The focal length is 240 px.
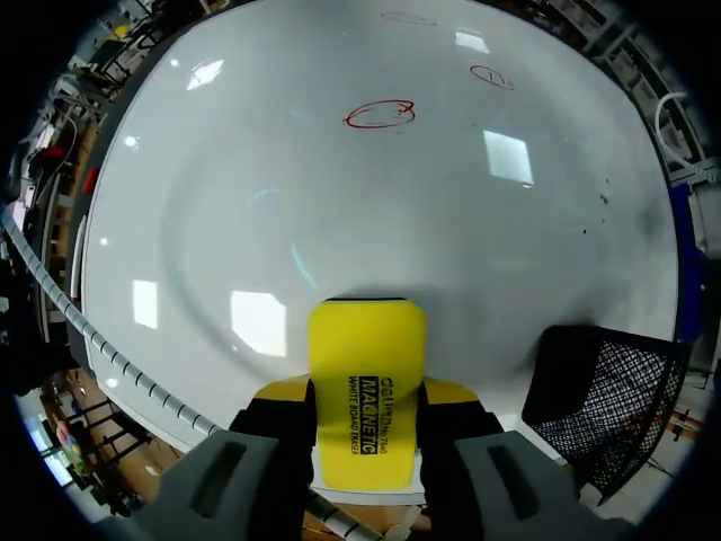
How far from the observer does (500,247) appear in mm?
120

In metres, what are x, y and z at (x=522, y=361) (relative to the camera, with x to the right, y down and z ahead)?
(0.097, 0.053, 0.118)

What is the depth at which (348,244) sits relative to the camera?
0.400 feet

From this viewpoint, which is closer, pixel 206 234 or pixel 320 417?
pixel 320 417

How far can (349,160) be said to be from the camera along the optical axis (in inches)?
4.85

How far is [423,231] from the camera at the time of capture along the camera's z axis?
0.121m

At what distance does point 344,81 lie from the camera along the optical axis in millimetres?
125

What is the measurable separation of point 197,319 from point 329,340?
99mm

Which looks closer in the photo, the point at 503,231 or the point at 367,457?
the point at 367,457

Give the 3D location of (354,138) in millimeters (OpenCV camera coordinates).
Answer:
(-7, -81, 124)

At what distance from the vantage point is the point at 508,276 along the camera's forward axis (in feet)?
0.393

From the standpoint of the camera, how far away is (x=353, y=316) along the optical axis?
0.091 metres

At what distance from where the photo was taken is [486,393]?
11.8 centimetres

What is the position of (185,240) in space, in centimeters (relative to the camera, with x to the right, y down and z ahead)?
(-12.1, -2.4, 12.4)

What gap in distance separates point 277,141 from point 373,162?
0.063m

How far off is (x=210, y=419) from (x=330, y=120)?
0.726 feet

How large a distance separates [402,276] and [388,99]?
4.55 inches

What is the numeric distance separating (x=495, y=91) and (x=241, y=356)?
10.21 inches

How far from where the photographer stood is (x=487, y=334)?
11.9 cm

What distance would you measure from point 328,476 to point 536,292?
15.7 cm
